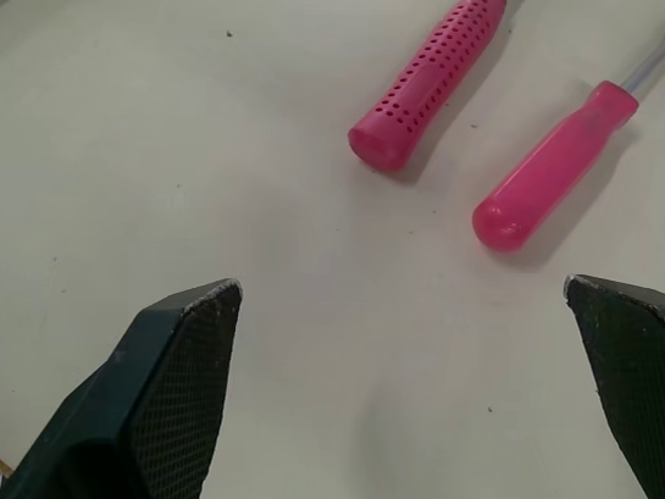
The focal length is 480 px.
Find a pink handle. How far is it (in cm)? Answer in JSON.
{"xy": [384, 137], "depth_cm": 16.8}
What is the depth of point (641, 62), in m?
0.196
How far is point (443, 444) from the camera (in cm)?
14.0
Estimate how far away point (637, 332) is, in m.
0.077
